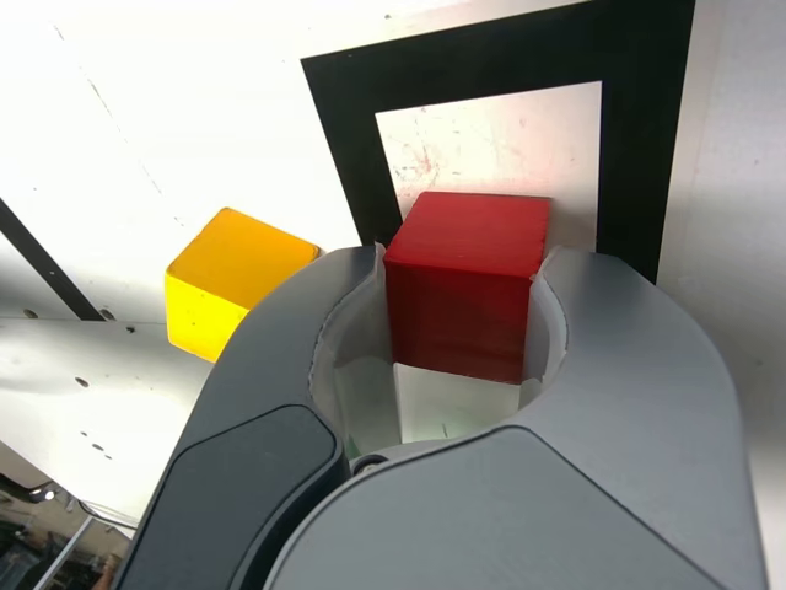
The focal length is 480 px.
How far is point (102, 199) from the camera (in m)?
0.199
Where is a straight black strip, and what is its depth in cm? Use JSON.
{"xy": [82, 307], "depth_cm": 26.2}
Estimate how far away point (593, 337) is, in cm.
7.8
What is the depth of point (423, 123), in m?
0.139
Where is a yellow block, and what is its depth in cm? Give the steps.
Position in the image: (241, 257)
Edge pixels: (168, 335), (274, 228)
Size in the image = √((274 − 168)² + (335 − 228)²) = 151 px
Actual size ≈ 5.6 cm
Distance from the camera = focal length × actual size / size in the image = 480 × 5.6 / 151 = 17.8 cm
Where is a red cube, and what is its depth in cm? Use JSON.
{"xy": [464, 255], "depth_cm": 11.9}
